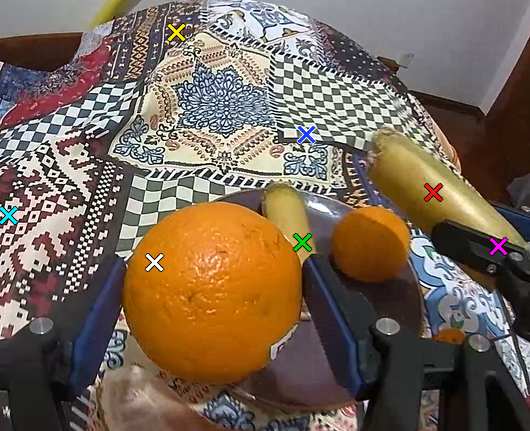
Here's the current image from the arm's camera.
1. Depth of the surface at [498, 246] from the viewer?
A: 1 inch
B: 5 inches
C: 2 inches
B
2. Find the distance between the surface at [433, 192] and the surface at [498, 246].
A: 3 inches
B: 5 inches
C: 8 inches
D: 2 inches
D
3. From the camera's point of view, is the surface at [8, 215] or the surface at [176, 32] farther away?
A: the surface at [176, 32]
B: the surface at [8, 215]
A
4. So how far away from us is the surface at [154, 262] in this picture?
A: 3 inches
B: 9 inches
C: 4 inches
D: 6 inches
C
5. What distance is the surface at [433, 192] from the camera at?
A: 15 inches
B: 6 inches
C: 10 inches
B
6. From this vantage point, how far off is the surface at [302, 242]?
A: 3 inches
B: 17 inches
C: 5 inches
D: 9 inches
D
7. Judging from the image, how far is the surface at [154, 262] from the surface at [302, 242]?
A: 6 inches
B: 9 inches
A
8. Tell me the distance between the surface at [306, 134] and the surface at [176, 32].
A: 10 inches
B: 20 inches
A
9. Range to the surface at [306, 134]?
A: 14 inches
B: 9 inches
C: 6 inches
A
